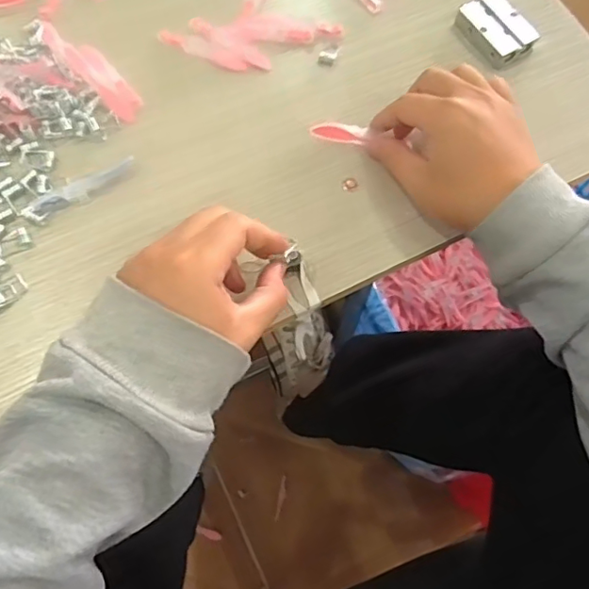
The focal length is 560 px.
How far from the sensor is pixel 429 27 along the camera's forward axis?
49.1cm

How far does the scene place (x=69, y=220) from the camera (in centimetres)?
42.2

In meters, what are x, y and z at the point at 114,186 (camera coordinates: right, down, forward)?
(-0.135, -0.082, 0.432)

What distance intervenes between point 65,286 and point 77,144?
0.119 meters

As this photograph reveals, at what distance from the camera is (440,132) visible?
1.190ft

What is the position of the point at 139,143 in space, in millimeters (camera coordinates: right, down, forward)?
(-120, -117, 443)

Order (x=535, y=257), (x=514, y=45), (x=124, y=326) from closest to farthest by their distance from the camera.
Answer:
1. (x=124, y=326)
2. (x=535, y=257)
3. (x=514, y=45)

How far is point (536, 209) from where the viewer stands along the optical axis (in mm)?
347

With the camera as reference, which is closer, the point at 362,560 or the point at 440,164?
the point at 440,164

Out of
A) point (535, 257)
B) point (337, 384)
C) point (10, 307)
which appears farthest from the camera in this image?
point (337, 384)

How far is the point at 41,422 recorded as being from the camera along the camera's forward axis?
29.7cm

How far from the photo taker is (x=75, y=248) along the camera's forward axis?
414mm

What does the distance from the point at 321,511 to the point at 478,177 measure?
2.872ft

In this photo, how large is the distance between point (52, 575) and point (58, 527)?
0.070 ft

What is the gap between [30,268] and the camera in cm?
40.8

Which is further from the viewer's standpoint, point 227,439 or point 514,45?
point 227,439

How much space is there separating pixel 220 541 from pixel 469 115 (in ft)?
3.038

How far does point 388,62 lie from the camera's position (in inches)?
18.77

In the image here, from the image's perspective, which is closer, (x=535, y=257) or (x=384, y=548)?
(x=535, y=257)

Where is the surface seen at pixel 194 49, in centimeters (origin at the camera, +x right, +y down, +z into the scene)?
(-8.2, -20.3, 47.1)

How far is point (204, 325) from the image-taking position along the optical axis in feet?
0.998

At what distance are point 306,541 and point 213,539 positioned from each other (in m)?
0.175

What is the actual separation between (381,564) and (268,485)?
25.7cm
